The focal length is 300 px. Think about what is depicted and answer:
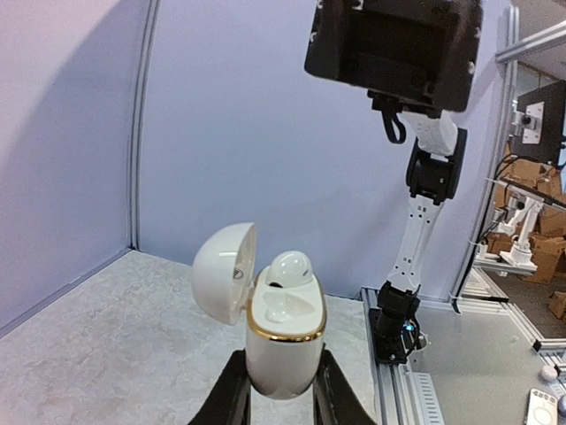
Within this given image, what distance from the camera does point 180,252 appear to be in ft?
2.97

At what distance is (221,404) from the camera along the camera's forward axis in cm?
6.3

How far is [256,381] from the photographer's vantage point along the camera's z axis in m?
0.08

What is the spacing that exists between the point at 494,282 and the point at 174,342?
3.862 ft

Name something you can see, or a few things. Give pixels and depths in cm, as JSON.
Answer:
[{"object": "case", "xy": [283, 341], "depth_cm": 6.9}]

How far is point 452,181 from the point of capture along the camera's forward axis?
1.498 feet

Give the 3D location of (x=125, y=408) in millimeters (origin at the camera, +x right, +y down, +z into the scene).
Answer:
(-237, 306, 348)

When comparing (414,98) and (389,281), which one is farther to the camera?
(389,281)

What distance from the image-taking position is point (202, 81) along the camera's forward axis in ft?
2.52

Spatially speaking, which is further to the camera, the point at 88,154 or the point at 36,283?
the point at 88,154

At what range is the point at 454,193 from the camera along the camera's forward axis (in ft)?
1.53

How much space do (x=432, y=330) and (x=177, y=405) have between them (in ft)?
1.99

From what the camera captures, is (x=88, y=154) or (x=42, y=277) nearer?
(x=42, y=277)

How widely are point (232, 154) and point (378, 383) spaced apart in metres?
0.66

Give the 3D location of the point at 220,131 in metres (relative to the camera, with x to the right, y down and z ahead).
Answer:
(-0.163, -0.209, 0.793)

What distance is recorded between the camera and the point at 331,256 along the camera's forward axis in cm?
82.7

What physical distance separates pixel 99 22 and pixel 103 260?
65.9 centimetres

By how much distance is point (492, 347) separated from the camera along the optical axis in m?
0.57
